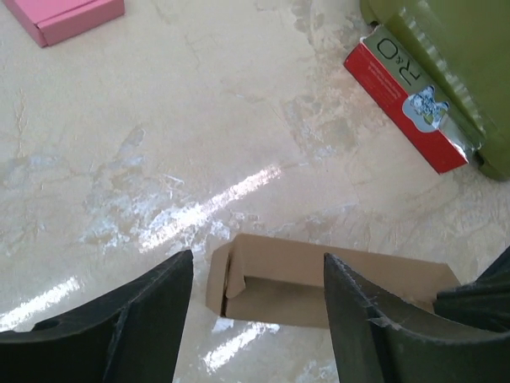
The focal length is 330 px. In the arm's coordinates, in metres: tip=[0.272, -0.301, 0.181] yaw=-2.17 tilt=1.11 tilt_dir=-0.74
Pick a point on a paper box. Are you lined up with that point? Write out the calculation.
Paper box: at (409, 96)
Going straight down, the gripper lands at: (231, 268)
Offset right in the picture ≈ 0.204 m
Offset up in the picture ≈ 0.198 m
Picture right, in the arm's axes = (cos(yaw), sin(yaw)) = (cos(-2.17), sin(-2.17)) = (-0.564, -0.826)
Picture up, in the arm's axes = (-sin(yaw), cos(yaw)) = (0.826, -0.564)
Move = offset right × picture right + offset up × picture up = 0.204 × (-0.564, -0.826) + 0.198 × (0.826, -0.564) = (0.048, -0.280) m
Goal = tip + move = (0.272, -0.301) + (0.048, -0.280) = (0.320, -0.581) m
Length of the move = √(0.048² + (-0.280)²) = 0.284 m
Lined up (within 0.02 m)? 0.284 ≥ 0.02, so no
